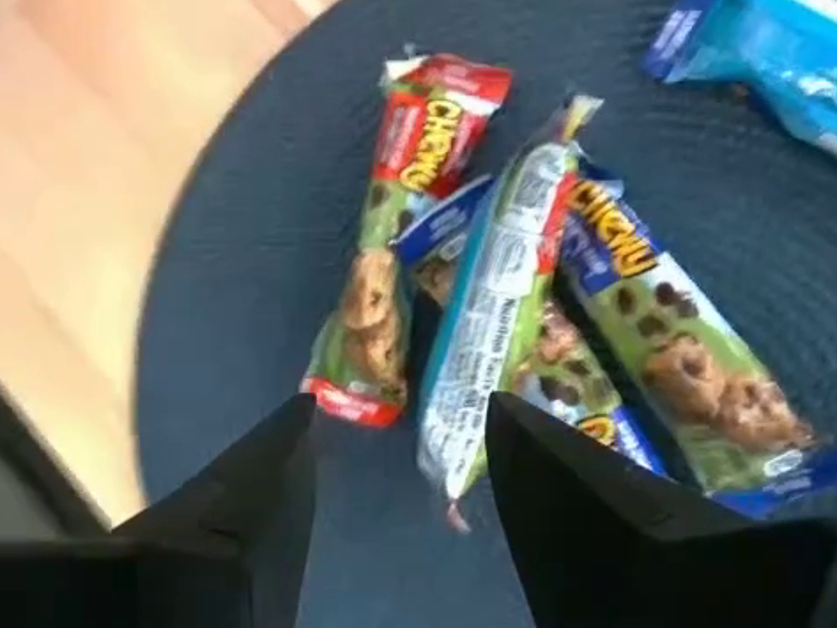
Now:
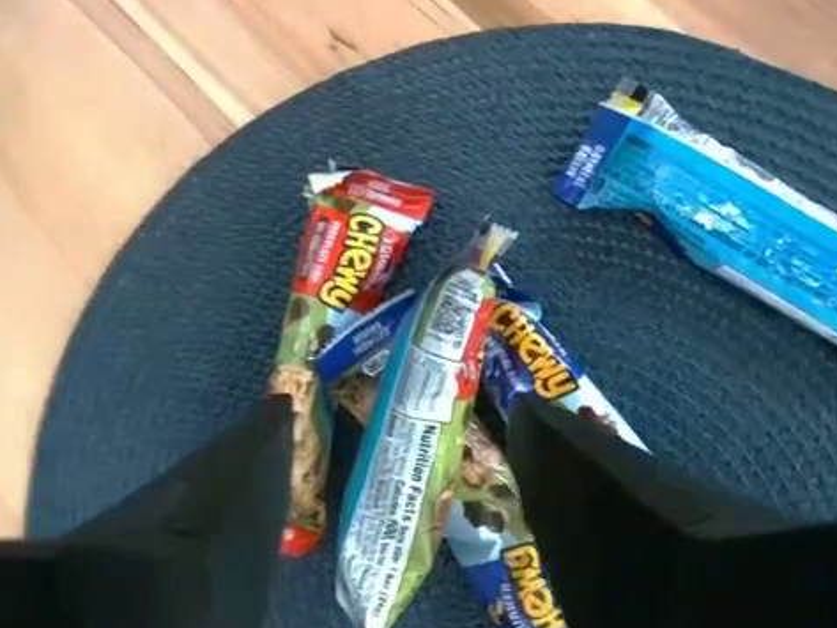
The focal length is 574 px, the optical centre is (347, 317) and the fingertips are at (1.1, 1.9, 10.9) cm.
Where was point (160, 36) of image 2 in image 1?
out of view
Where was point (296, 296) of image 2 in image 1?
[376, 182]
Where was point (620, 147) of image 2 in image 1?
[716, 10]
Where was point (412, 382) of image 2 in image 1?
[494, 256]
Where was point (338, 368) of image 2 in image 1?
[417, 253]
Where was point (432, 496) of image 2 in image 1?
[510, 368]
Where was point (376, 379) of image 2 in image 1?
[452, 263]
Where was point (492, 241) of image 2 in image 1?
[577, 112]
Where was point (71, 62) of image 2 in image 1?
out of view
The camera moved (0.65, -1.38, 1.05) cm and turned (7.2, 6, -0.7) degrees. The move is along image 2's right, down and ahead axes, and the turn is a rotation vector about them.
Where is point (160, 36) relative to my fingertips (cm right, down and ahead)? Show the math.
Match in image 1: out of view, so can't triangulate
Depth ≈ 23.0 cm
Right of the camera ≈ -7.6 cm
Down from the camera ≈ -11.4 cm
From the fingertips = (right, down, depth) - fingertips = (-7.6, -11.4, 23.0) - (1.1, 1.9, 10.9) = (-8.7, -13.3, 12.1) cm
Is that point where the fingertips would close? no
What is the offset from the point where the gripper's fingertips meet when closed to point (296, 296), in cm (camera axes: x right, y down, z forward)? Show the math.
Match in image 1: (376, 182)
Lens distortion: small
With the camera's turn undone = (376, 182) rotated by (-7.2, -6, 0.7) degrees = (317, 256)
Shift in y = 256 - 296 = -40 px
Pixels from centre = 256 - 317 = -61 px
Depth = (focal length * move down - pixels from centre * move ahead) / shift = (574 * (-1.38) - (-61) * 1.05) / (-40) = (-792.12 - (-64.05)) / (-40) = -728.07 / (-40) = 18.2 cm
Right of the camera = (x - centre x) * depth / focal length = (296 - 347) * 18.2 / 574 = -1.6 cm
Down from the camera = (y - centre y) * depth / focal length = (296 - 317) * 18.2 / 574 = -0.7 cm
From the fingertips = (right, down, depth) - fingertips = (-1.6, -0.7, 18.2) - (1.1, 1.9, 10.9) = (-2.7, -2.6, 7.3) cm
Is that point where the fingertips would close? no
